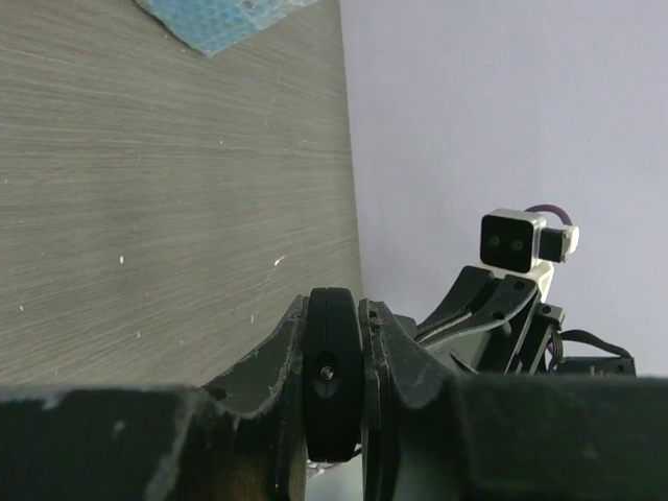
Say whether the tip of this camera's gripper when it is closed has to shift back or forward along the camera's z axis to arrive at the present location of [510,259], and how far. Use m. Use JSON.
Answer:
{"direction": "forward", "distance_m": 0.180}

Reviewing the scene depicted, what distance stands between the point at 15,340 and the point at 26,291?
0.030 meters

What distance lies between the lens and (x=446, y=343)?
249mm

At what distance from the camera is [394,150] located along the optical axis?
813mm

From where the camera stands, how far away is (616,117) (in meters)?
0.677

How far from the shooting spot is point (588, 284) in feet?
2.396

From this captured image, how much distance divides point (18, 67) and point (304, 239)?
0.390 meters

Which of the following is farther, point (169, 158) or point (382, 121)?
point (382, 121)

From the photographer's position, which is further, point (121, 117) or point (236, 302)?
point (236, 302)

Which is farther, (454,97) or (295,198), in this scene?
(454,97)

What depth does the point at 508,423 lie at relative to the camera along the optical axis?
0.032m

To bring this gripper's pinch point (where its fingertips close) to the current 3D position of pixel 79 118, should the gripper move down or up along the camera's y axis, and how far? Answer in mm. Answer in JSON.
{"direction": "up", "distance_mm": 113}

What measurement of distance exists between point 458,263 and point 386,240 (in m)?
0.139

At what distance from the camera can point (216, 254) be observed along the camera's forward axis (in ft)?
1.504

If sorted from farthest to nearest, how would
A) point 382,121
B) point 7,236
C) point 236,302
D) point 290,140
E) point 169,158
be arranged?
point 382,121 → point 290,140 → point 236,302 → point 169,158 → point 7,236

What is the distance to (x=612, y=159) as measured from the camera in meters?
0.688

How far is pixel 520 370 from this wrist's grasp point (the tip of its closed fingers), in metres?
0.191

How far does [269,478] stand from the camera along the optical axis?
61mm

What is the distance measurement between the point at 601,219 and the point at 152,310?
2.216ft

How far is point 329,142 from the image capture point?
721 millimetres

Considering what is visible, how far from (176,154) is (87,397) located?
0.410 meters

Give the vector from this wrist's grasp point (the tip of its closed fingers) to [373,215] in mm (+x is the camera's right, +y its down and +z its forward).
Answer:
(72, -84, 696)

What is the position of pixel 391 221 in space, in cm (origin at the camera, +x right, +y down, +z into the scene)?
(10.9, -5.3, 83.6)

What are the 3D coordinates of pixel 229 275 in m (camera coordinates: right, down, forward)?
(-0.109, 0.026, 0.476)

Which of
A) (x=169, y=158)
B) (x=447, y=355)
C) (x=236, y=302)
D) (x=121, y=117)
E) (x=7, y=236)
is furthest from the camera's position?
(x=236, y=302)

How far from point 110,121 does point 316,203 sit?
35.6cm

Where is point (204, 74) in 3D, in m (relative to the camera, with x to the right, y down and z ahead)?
(-0.128, -0.174, 0.450)
